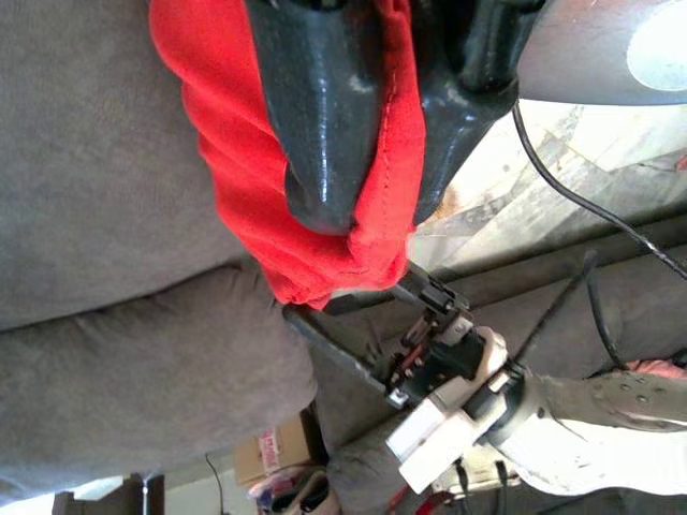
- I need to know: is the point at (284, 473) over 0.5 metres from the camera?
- yes
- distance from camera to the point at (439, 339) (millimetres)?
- 256 millimetres
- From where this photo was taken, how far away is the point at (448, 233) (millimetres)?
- 1339 millimetres
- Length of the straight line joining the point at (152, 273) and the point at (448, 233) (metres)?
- 0.990 metres
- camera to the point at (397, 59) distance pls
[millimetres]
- 54 millimetres
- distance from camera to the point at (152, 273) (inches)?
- 20.8 inches
